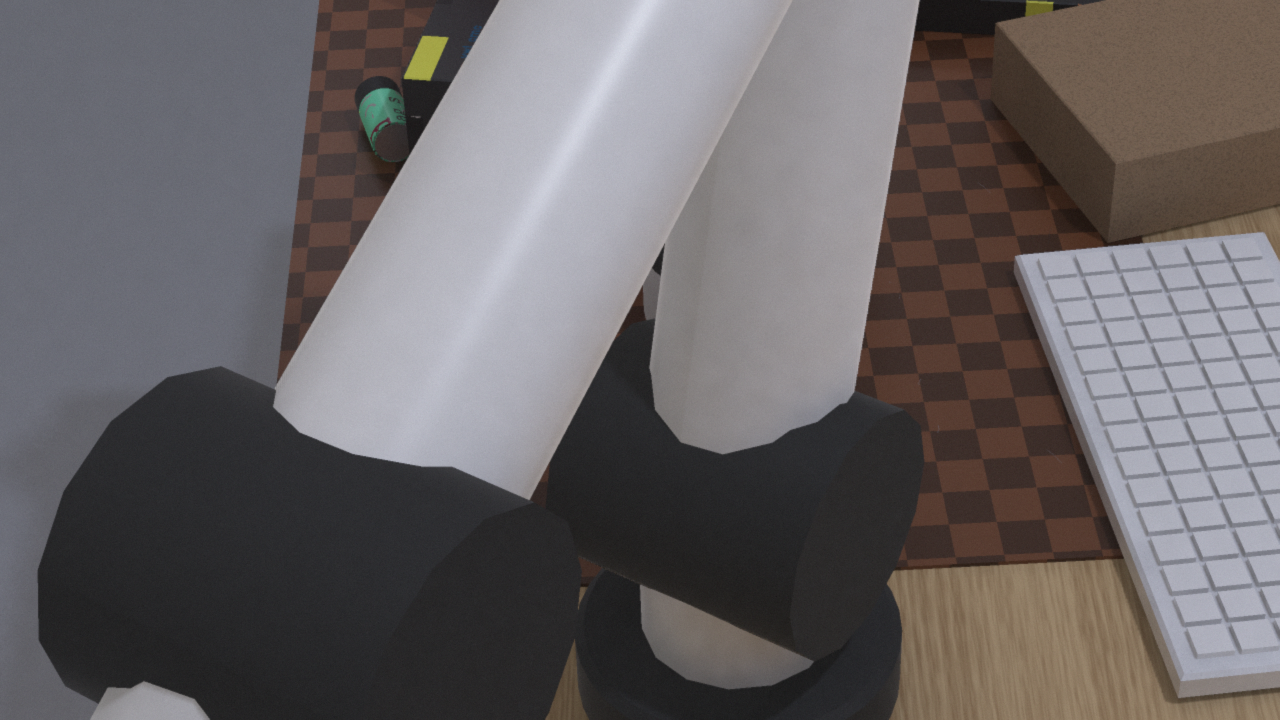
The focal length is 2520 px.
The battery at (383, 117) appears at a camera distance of 137.4 cm.
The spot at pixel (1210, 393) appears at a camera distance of 118.7 cm.
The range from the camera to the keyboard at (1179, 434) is 116.0 cm.
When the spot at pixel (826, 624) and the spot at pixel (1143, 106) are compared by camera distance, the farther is the spot at pixel (1143, 106).
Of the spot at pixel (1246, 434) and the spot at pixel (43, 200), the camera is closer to the spot at pixel (1246, 434).
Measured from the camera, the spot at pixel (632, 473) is 96.7 cm away.
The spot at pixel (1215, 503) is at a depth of 112.2 cm.
